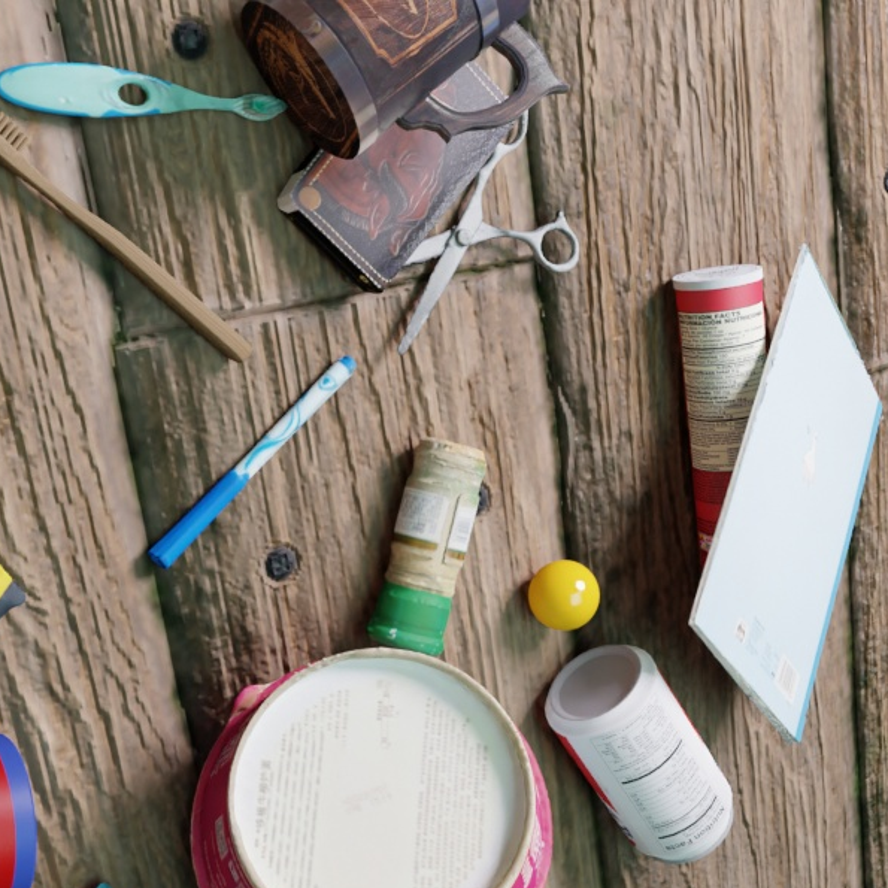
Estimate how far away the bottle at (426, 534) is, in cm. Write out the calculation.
Edge pixels: (455, 443), (403, 649)
True span across the view ≈ 11.1 cm
Span in pixels = sqrt((455 - 403)^2 + (649 - 443)^2) = 212 px
Focal length ≈ 1370 px
Distance = focal length * true span / span in pixels = 1370 * 11.1 / 212 = 71.7 cm
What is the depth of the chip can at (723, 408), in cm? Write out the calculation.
Edge pixels: (677, 275), (706, 557)
True span across the view ≈ 17.2 cm
Span in pixels = sqrt((706 - 677)^2 + (557 - 275)^2) = 283 px
Distance = focal length * true span / span in pixels = 1370 * 17.2 / 283 = 83.3 cm
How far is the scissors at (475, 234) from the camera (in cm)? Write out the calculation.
Edge pixels: (399, 338), (581, 246)
True span across the view ≈ 10.6 cm
Span in pixels = sqrt((581 - 399)^2 + (338 - 246)^2) = 204 px
Distance = focal length * true span / span in pixels = 1370 * 10.6 / 204 = 71.2 cm
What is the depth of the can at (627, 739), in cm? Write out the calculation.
Edge pixels: (577, 655), (703, 856)
True span across the view ≈ 14.1 cm
Span in pixels = sqrt((703 - 577)^2 + (856 - 655)^2) = 237 px
Distance = focal length * true span / span in pixels = 1370 * 14.1 / 237 = 81.5 cm
